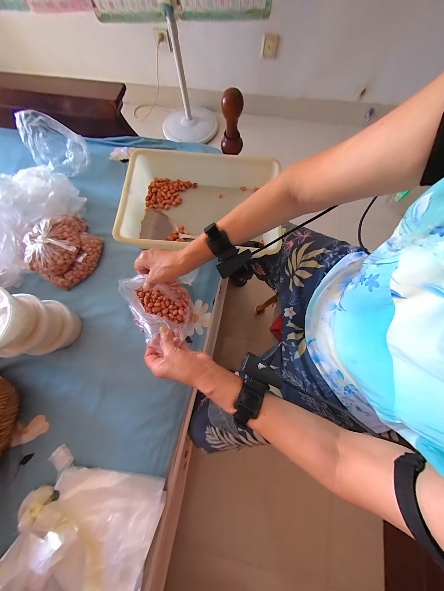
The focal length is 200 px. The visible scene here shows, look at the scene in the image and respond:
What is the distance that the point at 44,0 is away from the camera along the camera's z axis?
106.9 cm

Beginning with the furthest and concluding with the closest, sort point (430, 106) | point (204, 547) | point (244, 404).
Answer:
point (204, 547), point (244, 404), point (430, 106)

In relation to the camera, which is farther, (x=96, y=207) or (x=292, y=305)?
(x=96, y=207)

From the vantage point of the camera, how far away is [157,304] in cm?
44.0

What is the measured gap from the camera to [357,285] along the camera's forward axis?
27.6 centimetres

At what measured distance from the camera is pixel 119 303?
485 millimetres

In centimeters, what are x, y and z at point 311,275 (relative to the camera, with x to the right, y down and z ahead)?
(21.1, -4.7, 46.4)

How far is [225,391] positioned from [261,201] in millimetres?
292

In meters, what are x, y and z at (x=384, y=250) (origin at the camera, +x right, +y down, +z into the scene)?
(0.211, -0.058, 0.256)

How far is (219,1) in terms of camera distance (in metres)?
0.977

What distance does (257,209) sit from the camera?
30.7 cm

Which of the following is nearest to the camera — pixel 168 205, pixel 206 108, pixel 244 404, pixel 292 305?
pixel 244 404

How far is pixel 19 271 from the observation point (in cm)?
47.1

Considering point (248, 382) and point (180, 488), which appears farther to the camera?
point (180, 488)

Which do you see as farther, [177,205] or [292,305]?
[177,205]

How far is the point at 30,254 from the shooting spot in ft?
1.485

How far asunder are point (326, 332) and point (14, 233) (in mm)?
753

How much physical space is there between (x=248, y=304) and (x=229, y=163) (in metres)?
0.641

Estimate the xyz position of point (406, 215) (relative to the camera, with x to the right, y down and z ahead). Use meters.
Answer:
(0.184, -0.080, 0.196)

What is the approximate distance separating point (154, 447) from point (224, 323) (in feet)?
2.076

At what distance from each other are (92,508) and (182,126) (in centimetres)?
187.8

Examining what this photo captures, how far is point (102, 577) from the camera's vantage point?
1.099ft

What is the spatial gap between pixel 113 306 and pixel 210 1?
160.5cm
